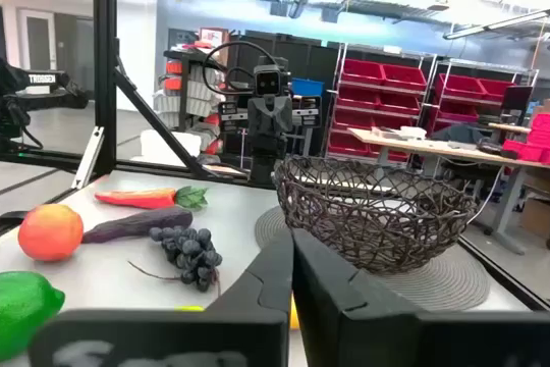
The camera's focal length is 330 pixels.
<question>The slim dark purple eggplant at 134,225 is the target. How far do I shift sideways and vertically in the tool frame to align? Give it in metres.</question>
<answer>Left by 0.188 metres / down by 0.167 metres.</answer>
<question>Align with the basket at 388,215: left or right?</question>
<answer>Right.</answer>
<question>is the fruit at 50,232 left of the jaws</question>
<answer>Yes.</answer>
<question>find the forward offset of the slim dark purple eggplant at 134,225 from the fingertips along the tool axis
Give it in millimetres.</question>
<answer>About 328 millimetres.</answer>
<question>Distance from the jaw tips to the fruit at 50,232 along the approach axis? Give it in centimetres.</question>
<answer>About 23.6 centimetres.</answer>
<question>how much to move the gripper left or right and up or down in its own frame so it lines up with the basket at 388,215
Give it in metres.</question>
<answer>Right by 0.147 metres / down by 0.118 metres.</answer>
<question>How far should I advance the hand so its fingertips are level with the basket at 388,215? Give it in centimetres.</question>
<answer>About 26.1 centimetres.</answer>
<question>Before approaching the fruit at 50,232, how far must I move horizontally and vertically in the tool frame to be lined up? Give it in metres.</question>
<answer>Left by 0.249 metres / down by 0.128 metres.</answer>
